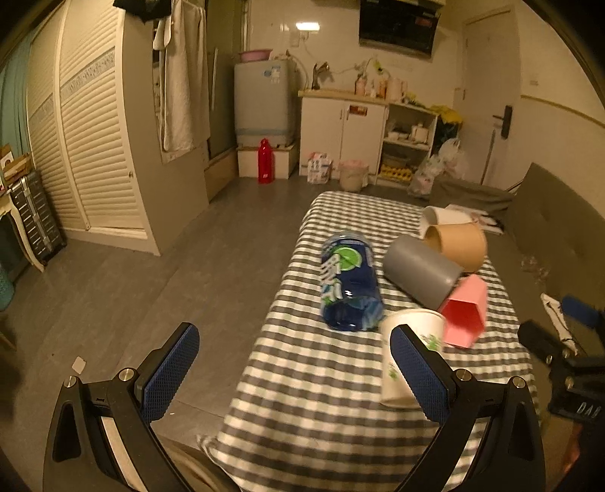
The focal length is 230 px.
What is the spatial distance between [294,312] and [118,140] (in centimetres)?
111.0

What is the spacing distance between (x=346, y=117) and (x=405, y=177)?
0.765 m

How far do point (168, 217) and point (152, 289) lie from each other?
427 millimetres

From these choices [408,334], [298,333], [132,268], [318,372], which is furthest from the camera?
[132,268]

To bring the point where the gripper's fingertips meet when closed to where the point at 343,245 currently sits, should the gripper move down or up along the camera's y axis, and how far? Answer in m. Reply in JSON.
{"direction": "up", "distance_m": 0.051}

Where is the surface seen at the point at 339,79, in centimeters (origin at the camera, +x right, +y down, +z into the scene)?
(43.4, -171.5, 170.4)

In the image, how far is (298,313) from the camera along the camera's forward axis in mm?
268

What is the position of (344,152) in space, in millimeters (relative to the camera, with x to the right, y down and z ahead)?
(436, -919, 1833)

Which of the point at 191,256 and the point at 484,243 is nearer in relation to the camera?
the point at 484,243

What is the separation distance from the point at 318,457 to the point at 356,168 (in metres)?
1.802

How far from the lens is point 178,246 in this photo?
47.13 inches

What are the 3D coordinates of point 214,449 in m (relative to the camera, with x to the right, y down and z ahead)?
(-0.069, 0.164, 0.142)

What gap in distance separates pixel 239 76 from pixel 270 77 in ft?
0.855

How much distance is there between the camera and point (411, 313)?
18.9 centimetres

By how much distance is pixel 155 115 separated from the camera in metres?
0.824

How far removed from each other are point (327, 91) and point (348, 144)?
1.723 feet

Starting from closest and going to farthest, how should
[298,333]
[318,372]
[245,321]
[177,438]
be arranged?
[318,372] → [298,333] → [177,438] → [245,321]

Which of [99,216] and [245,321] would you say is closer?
[245,321]

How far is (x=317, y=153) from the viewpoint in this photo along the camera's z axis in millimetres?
1819

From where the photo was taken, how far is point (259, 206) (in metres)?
1.578

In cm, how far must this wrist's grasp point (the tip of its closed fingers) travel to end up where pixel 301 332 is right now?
12.6

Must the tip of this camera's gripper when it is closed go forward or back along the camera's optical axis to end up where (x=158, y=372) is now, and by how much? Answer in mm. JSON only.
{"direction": "back", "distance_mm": 64}

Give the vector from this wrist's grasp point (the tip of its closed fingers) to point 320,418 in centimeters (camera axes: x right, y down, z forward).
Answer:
(2.4, 10.7, 4.2)

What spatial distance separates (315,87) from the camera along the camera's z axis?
1755mm

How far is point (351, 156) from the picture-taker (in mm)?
1840

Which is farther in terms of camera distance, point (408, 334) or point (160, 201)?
point (160, 201)

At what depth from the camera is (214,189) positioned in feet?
5.500
